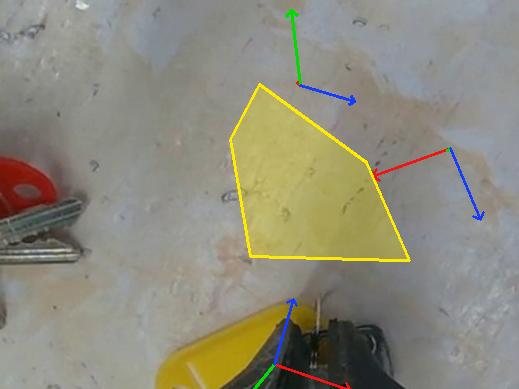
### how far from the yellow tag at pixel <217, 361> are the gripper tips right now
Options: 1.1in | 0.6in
1.1in

